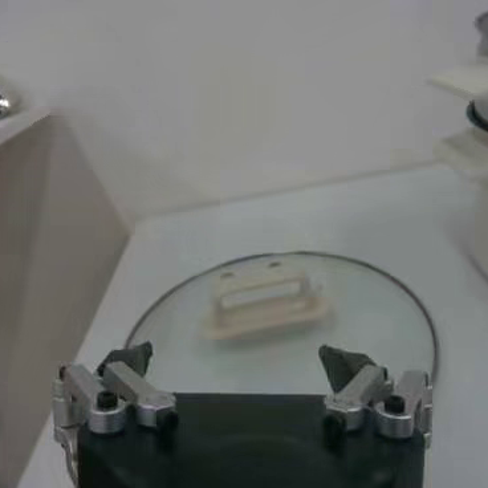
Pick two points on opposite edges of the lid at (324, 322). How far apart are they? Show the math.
Actual span ≈ 27.9 cm
Endpoints: (138, 322), (431, 322)
Apparent span = 431 - 138 = 293 px
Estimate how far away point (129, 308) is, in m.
0.48
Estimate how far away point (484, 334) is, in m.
0.35
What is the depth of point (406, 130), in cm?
61.6
